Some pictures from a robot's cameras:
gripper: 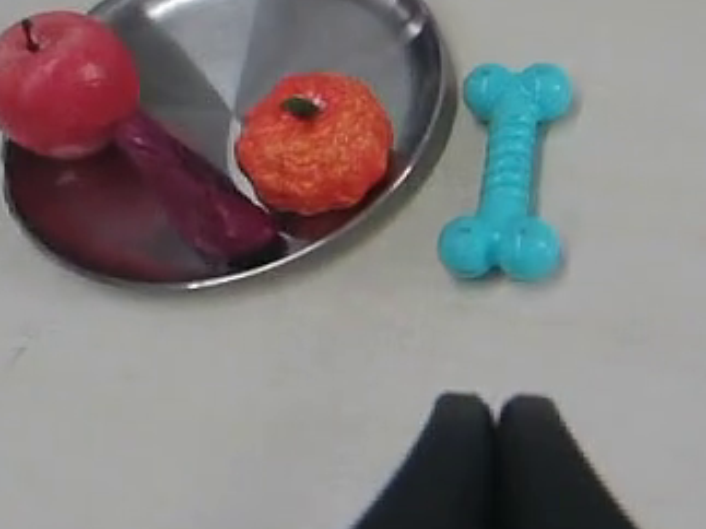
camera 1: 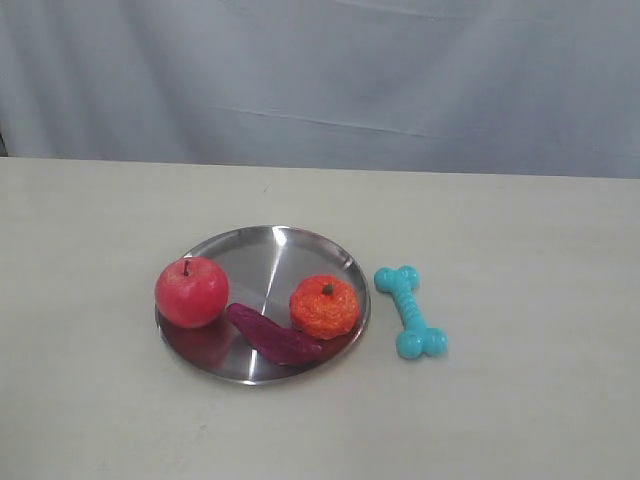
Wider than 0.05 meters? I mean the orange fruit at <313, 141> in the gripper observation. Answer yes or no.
Yes.
